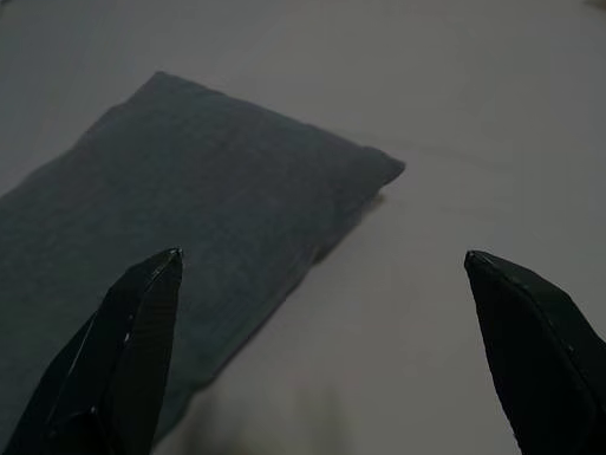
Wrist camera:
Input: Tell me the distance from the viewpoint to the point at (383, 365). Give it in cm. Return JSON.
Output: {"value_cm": 35.9}
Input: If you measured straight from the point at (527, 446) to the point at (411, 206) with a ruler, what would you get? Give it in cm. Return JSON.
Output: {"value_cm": 37.5}
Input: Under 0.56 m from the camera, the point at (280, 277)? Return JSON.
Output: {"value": true}
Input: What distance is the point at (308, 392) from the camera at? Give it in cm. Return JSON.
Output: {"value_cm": 34.7}
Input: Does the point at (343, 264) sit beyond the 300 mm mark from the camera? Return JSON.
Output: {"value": true}
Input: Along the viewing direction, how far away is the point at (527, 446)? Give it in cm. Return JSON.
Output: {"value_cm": 8.6}
